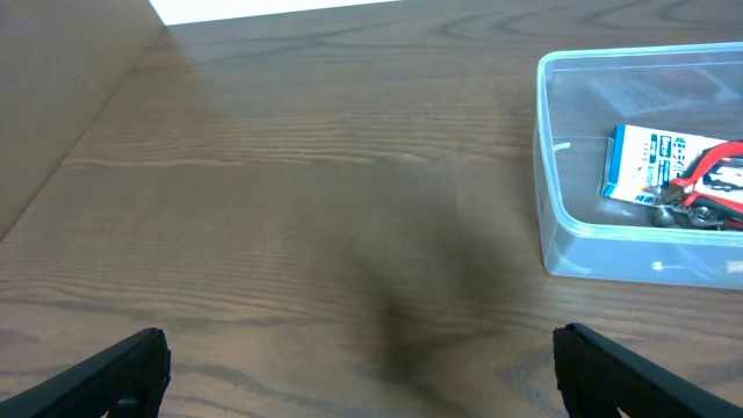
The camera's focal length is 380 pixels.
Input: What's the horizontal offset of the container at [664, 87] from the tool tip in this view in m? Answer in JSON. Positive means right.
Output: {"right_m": 0.267}
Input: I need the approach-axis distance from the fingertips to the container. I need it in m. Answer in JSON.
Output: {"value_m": 0.288}
